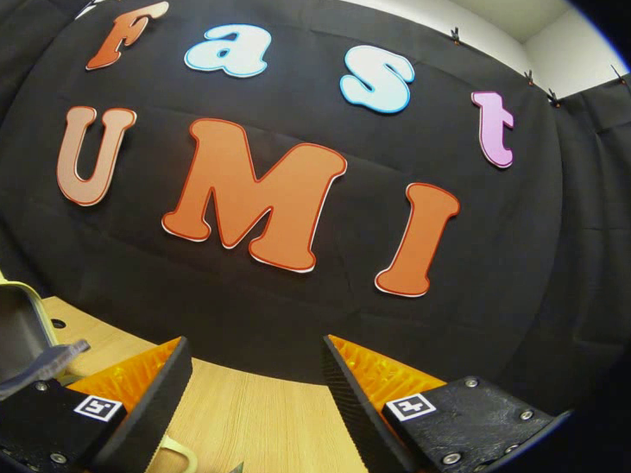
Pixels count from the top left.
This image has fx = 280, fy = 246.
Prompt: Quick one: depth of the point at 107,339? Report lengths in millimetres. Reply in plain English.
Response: Somewhere near 513 millimetres.

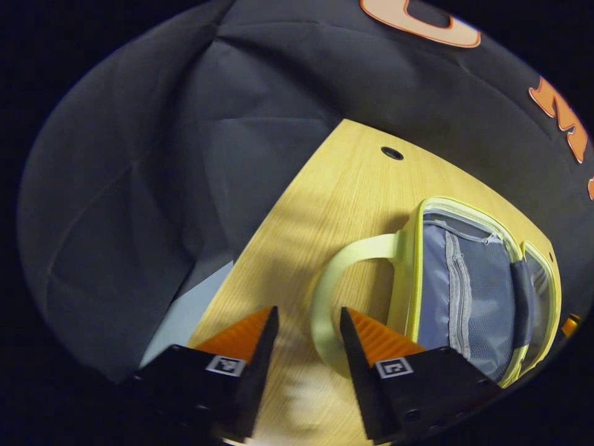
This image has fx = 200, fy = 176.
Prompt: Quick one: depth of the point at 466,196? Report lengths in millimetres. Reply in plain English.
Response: Somewhere near 352 millimetres.

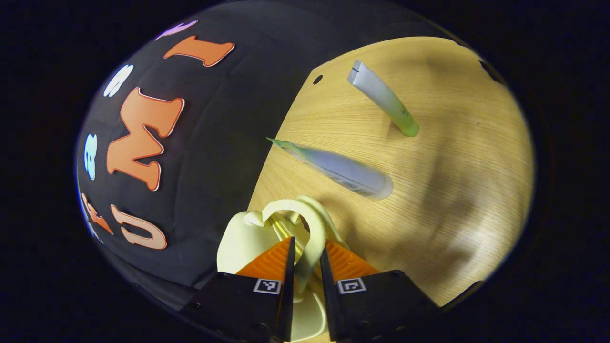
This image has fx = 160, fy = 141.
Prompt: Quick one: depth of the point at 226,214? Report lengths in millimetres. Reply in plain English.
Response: Somewhere near 567 millimetres.

